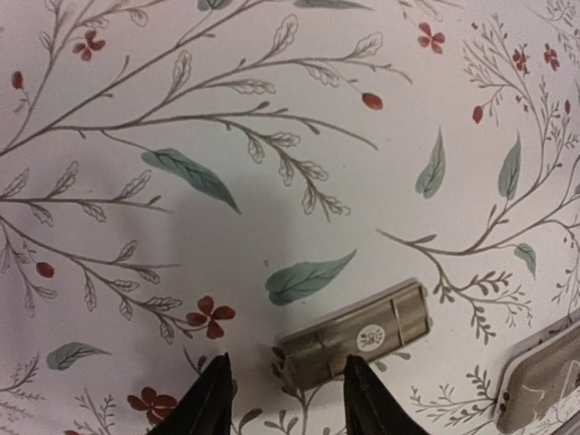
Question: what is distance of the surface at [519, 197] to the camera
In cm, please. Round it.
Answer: About 11 centimeters.

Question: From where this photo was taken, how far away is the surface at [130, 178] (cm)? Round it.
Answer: About 9 centimeters.

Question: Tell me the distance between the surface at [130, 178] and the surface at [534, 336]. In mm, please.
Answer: About 204 millimeters.

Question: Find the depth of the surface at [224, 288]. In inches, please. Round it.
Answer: About 4 inches.

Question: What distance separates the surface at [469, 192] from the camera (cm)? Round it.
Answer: About 11 centimeters.

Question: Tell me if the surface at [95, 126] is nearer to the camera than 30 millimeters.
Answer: No.

